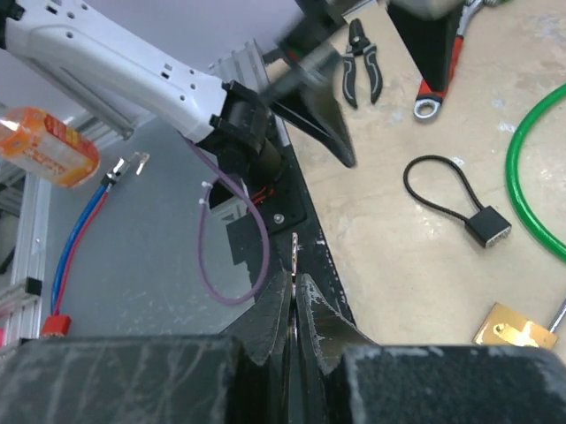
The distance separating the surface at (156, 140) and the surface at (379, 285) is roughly forty-nine centimetres.
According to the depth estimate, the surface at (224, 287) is fifty-one centimetres from the camera.
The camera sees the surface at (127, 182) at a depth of seventy centimetres.
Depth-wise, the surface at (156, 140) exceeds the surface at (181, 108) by thirty-one centimetres.
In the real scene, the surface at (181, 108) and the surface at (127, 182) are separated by thirty-four centimetres, point to point.
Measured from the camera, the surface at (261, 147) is forty-nine centimetres away.
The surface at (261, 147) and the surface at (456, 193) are twenty-four centimetres apart.
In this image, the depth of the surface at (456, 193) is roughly forty-three centimetres.
